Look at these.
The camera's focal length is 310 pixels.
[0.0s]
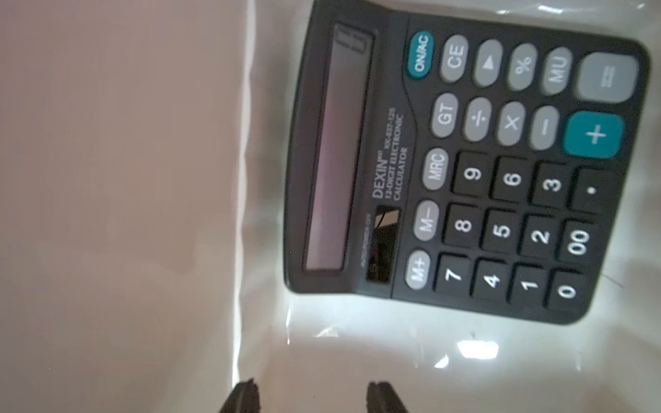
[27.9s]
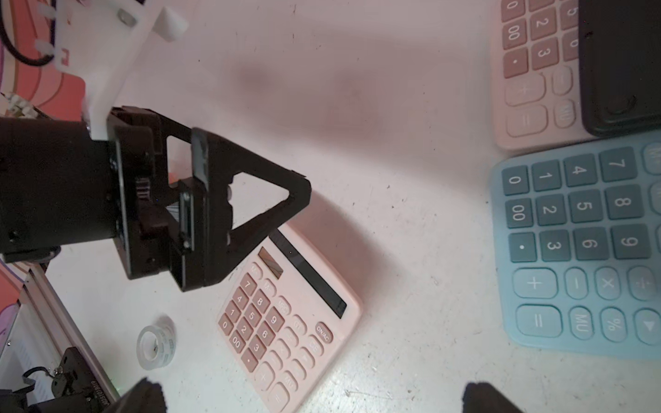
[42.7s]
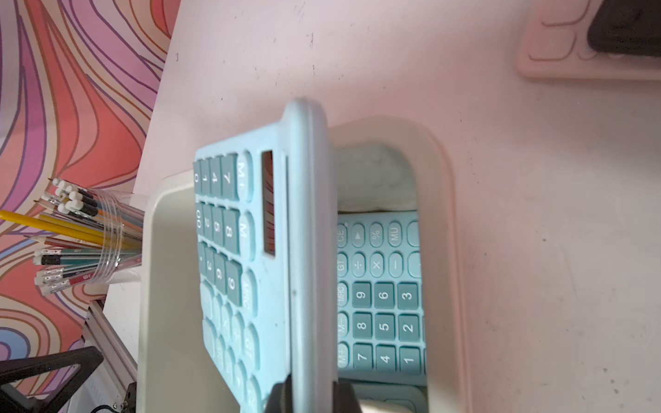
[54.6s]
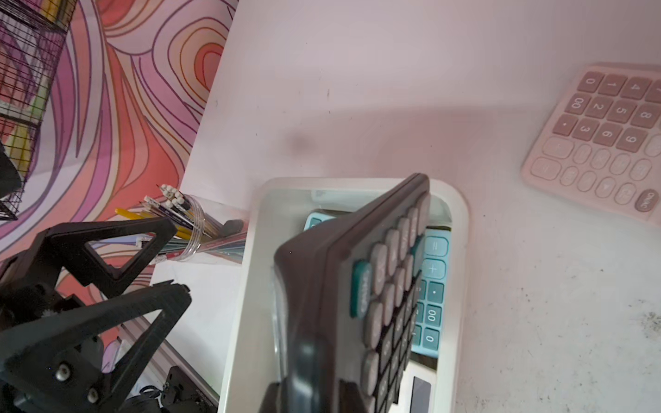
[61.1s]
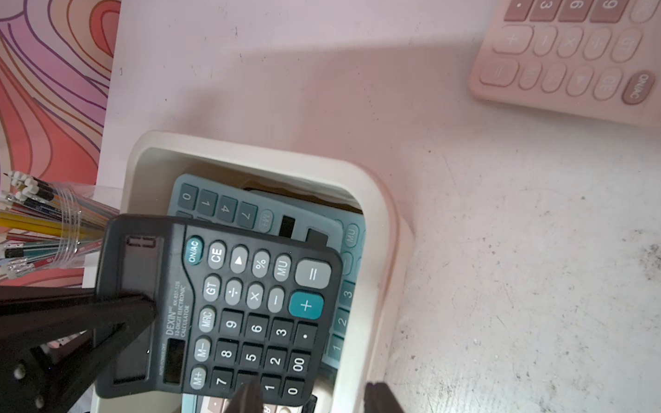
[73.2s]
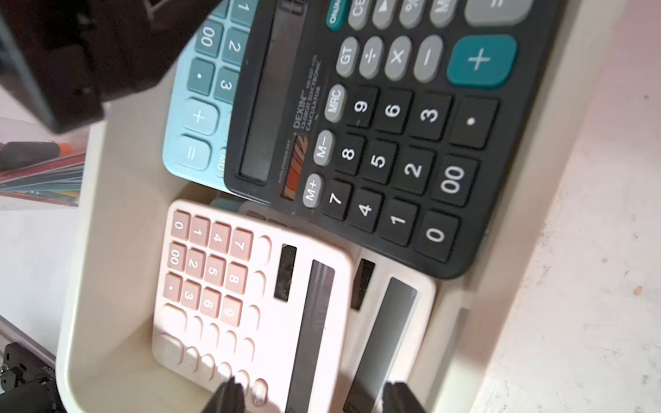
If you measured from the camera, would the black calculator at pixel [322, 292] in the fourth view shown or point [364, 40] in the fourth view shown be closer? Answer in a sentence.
In the comparison between the black calculator at pixel [322, 292] in the fourth view shown and point [364, 40] in the fourth view shown, the closer to the camera is the black calculator at pixel [322, 292] in the fourth view shown.
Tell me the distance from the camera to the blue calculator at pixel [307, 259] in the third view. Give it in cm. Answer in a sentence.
The distance between the lens and the blue calculator at pixel [307, 259] in the third view is 8.0 cm.
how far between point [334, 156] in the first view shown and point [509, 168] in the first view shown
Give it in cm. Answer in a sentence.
The distance from point [334, 156] in the first view shown to point [509, 168] in the first view shown is 7.6 cm.
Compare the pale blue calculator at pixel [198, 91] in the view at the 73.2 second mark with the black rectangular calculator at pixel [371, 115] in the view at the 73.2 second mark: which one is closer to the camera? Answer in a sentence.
Of the black rectangular calculator at pixel [371, 115] in the view at the 73.2 second mark and the pale blue calculator at pixel [198, 91] in the view at the 73.2 second mark, the one nearer the lens is the black rectangular calculator.
